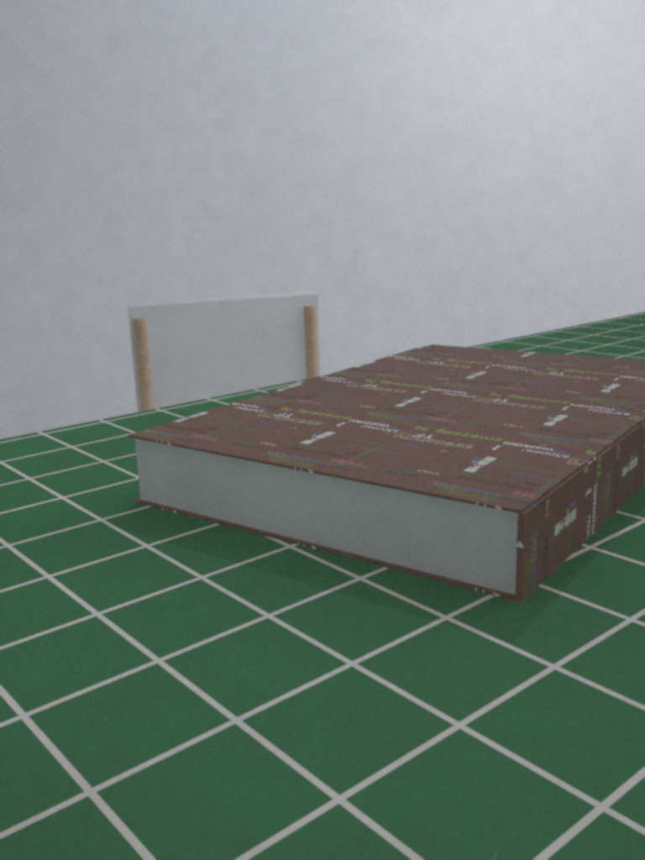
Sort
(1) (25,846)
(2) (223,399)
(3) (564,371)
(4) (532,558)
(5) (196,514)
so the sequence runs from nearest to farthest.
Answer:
(1) (25,846) < (4) (532,558) < (5) (196,514) < (3) (564,371) < (2) (223,399)

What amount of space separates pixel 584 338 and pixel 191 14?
1.992 m

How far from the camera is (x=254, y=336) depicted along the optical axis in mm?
1866

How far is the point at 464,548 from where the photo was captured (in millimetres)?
259

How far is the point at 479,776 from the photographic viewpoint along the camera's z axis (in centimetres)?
17.5

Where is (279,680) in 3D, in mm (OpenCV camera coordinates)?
(-11, 64, 213)

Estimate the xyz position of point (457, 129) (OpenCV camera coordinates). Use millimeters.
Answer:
(422, -939, 2621)

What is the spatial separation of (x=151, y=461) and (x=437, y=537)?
13.0cm

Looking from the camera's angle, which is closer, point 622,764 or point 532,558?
point 622,764

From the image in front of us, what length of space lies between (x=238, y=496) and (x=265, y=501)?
1.3cm

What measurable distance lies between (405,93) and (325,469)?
2492 millimetres

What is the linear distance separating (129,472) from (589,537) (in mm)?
206

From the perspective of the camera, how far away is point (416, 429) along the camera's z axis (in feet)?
1.090

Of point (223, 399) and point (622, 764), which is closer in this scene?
point (622, 764)

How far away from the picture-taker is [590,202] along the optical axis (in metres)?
2.838

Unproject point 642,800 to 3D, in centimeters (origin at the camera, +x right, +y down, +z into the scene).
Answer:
(6.3, 7.3, 16.6)

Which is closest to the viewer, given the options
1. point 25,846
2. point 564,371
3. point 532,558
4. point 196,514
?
point 25,846

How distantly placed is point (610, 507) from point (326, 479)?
109 millimetres

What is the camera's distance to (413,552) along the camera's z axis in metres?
0.271

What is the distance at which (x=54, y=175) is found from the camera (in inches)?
89.53

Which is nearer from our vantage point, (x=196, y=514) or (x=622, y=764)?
(x=622, y=764)

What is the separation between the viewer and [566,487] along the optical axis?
269 millimetres

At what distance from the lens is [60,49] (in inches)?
86.92
